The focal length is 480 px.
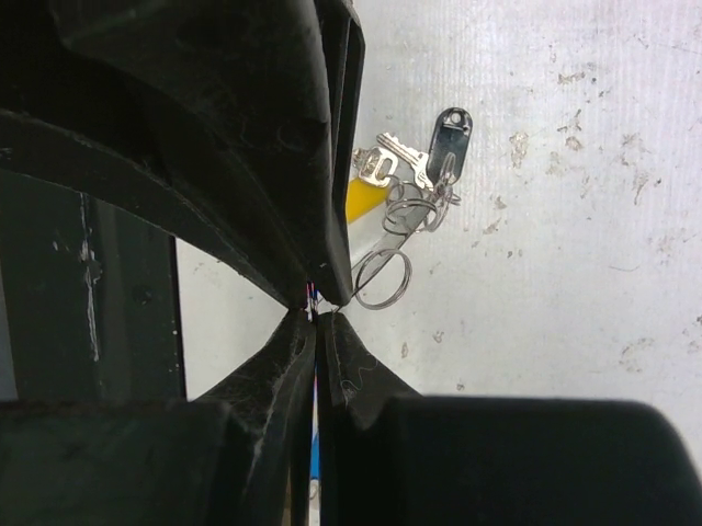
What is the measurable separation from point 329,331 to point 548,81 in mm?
245

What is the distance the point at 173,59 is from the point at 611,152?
0.995 ft

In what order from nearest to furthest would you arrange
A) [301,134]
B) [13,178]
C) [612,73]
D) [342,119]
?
[301,134]
[342,119]
[612,73]
[13,178]

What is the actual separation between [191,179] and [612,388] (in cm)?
31.8

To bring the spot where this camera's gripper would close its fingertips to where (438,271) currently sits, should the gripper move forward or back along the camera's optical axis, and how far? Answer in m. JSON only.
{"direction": "forward", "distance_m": 0.164}

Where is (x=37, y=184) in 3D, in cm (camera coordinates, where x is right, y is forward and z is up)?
(-22.2, 32.4, 5.6)

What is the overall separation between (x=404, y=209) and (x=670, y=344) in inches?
7.41

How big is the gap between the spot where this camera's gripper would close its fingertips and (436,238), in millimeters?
177

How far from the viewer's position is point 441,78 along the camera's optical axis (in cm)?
29.5

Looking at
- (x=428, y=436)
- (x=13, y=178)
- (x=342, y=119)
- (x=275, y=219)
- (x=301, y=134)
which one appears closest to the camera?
(x=428, y=436)

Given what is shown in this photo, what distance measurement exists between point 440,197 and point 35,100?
0.881ft

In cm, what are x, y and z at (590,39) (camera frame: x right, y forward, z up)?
(14.1, 28.6, 13.2)

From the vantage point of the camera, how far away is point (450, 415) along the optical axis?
0.03 meters

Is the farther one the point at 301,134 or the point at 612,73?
the point at 612,73

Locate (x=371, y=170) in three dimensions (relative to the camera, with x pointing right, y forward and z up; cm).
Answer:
(1.3, 30.6, 5.9)

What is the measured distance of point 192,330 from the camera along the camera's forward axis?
0.33 metres

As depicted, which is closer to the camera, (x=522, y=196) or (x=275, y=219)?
(x=275, y=219)

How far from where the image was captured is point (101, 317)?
336 mm

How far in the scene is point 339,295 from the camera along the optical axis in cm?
13.9

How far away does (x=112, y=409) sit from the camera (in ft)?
0.11

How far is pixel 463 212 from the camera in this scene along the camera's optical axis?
30.6 centimetres

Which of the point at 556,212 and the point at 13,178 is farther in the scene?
the point at 13,178

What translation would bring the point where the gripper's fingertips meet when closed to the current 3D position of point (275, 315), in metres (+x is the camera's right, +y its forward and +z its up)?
(-0.041, 0.178, -0.018)

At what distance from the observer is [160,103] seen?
75 mm

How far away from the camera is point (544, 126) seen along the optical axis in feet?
0.97

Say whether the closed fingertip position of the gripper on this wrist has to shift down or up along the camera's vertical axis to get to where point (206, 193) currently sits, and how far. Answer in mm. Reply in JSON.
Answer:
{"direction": "up", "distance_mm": 32}
